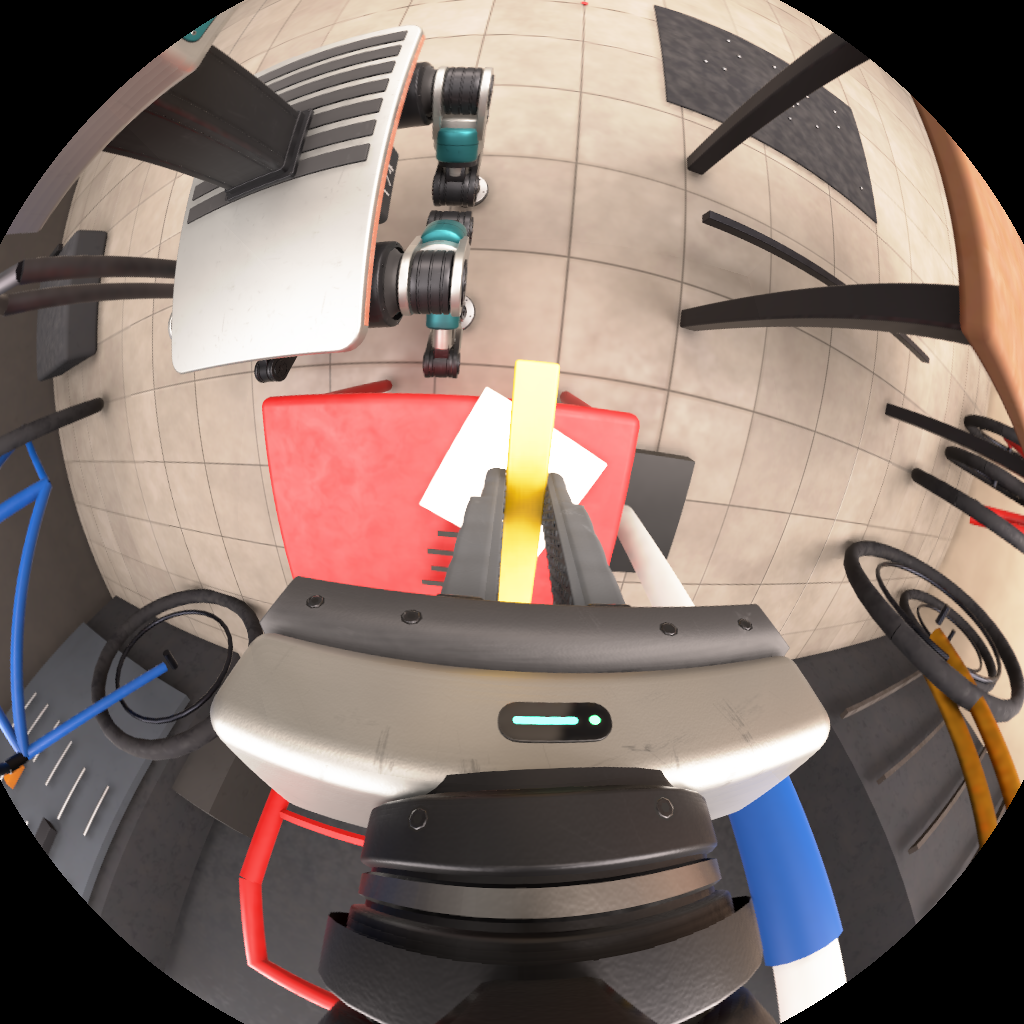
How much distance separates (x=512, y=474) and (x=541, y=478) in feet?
0.050

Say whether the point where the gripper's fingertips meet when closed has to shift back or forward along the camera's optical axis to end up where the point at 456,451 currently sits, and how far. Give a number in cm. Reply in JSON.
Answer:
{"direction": "forward", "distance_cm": 21.8}

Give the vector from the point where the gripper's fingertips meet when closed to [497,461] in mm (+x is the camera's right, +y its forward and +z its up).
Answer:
(-25, 223, 49)

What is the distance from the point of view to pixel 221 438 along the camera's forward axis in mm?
869

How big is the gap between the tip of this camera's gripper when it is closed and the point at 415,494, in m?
0.283

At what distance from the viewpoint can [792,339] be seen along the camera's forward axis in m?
0.712

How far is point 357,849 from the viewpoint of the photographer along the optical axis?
3.275ft

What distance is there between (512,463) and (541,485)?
0.064ft

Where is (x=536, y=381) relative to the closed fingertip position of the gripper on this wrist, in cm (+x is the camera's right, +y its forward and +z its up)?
(0.5, -4.8, 4.9)

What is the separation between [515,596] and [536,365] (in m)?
0.137

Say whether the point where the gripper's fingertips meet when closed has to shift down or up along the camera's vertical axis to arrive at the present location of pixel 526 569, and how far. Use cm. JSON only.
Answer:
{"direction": "down", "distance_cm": 4.8}

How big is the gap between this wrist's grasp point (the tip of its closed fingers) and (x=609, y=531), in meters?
0.299

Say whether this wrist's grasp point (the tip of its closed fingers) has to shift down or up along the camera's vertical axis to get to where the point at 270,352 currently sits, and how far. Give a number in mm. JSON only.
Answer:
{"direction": "up", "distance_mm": 181}

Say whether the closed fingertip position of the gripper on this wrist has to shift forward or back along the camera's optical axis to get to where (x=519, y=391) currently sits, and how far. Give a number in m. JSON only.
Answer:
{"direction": "back", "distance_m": 0.046}

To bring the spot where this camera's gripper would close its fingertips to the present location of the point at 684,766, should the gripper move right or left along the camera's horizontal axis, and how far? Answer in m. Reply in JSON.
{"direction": "right", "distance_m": 0.021}

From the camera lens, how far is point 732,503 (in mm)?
942

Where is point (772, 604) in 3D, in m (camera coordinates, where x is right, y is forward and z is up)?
(1.078, 1.126, -0.383)

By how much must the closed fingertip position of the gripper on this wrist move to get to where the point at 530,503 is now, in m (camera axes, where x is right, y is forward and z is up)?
(0.003, -0.020, -0.009)

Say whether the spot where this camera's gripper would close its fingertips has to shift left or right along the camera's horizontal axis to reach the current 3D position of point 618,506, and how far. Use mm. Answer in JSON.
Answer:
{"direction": "right", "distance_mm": 138}

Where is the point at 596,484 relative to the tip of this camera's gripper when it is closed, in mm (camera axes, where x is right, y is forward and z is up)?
(104, 238, 22)
